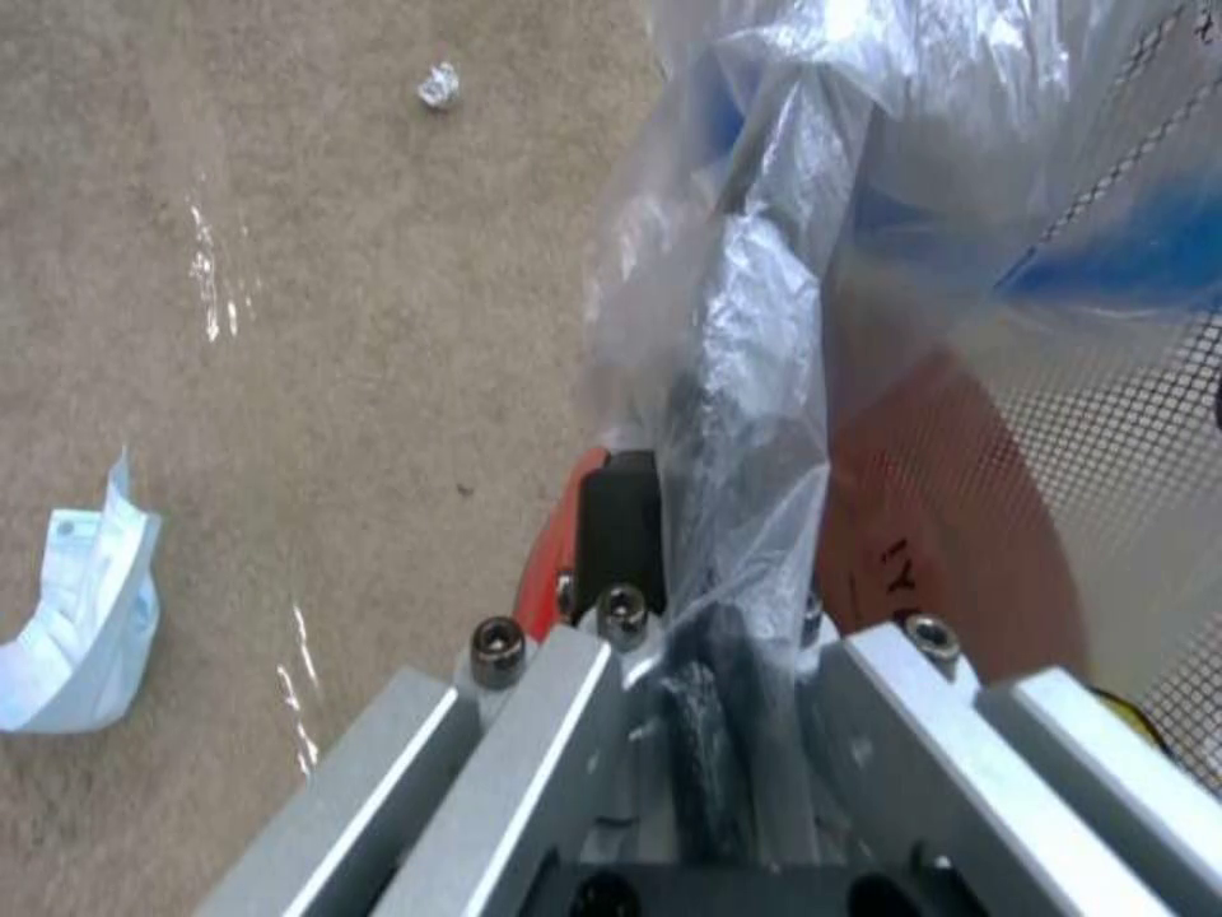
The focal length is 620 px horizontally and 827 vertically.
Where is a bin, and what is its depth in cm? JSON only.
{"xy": [1165, 389], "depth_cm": 17.9}
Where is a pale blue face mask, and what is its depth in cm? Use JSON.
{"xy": [78, 613], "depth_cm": 34.0}
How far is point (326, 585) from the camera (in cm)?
40.3
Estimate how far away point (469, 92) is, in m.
0.523
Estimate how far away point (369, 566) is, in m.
0.413
